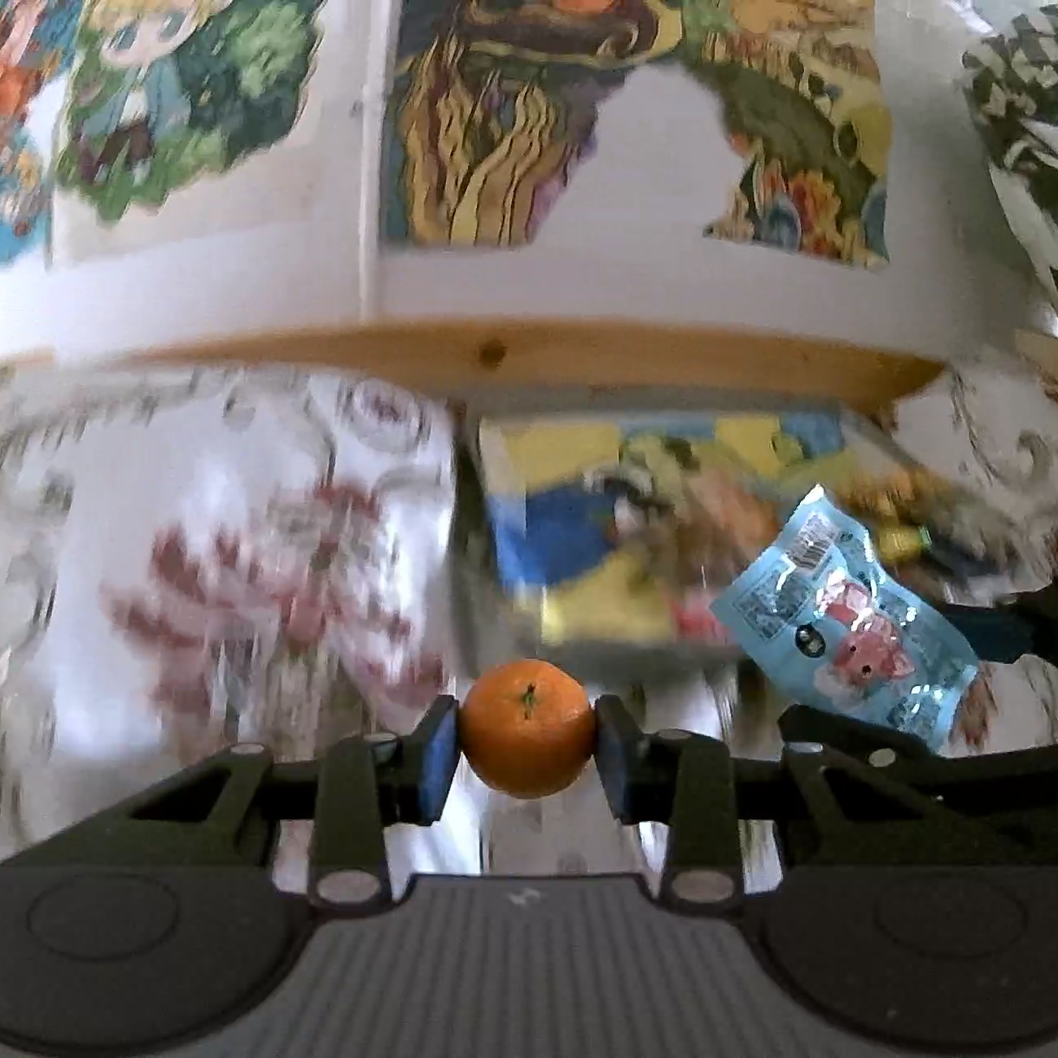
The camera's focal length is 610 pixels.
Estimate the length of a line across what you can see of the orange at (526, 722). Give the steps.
True size ≈ 3.4 cm
Edges: (516, 661), (539, 797)
Apparent size = √((539 − 516)² + (797 − 661)²) = 138 px
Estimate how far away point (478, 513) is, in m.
0.334
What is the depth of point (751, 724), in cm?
27.3
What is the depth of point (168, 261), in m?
0.395
